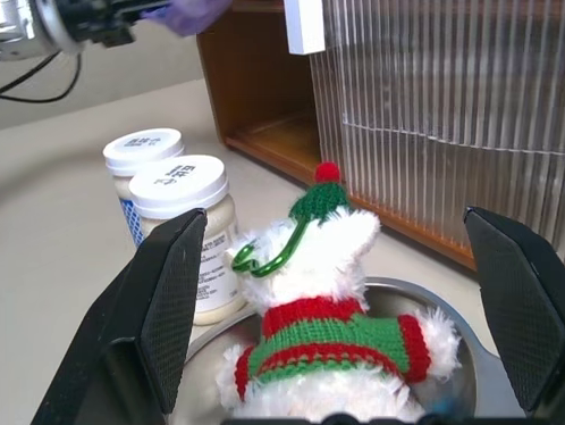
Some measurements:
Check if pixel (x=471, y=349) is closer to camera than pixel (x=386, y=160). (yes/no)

Yes

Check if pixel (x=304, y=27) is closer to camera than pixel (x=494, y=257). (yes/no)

No

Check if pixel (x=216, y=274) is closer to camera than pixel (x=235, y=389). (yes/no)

No

